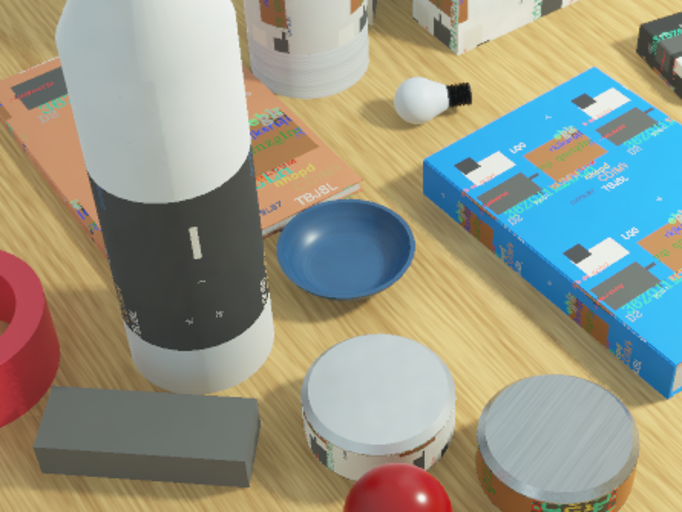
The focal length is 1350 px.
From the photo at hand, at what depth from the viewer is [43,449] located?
737mm

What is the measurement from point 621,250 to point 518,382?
124mm

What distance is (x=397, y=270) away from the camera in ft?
2.739

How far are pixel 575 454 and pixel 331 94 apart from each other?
1.216 ft

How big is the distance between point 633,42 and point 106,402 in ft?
1.602

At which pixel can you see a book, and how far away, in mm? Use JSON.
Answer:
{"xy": [624, 226], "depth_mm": 827}

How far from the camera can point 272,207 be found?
883 millimetres

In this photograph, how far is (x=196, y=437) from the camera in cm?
73.6

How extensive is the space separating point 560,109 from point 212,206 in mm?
311

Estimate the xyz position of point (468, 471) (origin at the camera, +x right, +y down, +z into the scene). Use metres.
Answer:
(0.070, 0.118, 0.743)

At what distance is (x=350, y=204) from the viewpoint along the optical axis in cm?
86.7

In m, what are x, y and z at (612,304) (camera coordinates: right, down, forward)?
(0.156, 0.028, 0.783)

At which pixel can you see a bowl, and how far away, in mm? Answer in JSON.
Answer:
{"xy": [345, 249], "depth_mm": 861}

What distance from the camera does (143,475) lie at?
74.5 centimetres

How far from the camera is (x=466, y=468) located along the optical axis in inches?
29.32

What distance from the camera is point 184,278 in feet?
2.354
